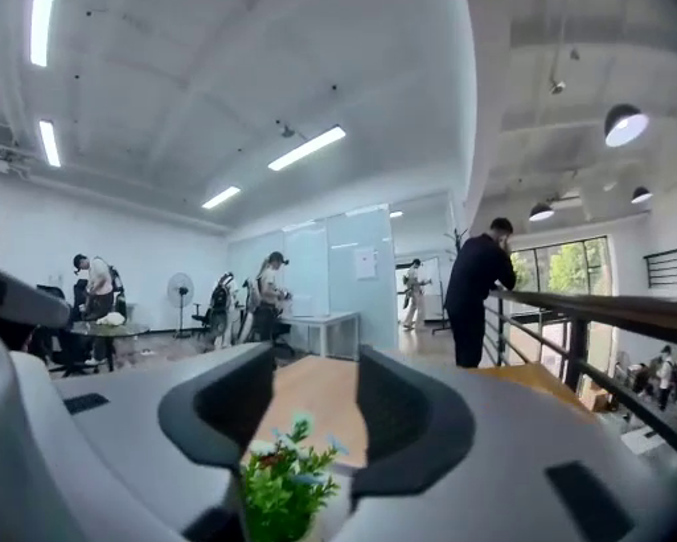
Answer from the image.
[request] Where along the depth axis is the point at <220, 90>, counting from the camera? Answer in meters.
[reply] The depth is 1.891 m.
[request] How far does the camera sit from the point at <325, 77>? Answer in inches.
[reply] About 77.2 in.
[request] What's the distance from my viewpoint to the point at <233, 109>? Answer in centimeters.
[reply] About 225.8 cm.
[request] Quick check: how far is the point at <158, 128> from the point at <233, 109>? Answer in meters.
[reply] I'd say 1.592 m.
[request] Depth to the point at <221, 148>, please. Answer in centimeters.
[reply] It's about 304.8 cm away.
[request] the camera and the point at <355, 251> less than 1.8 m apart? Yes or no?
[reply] no
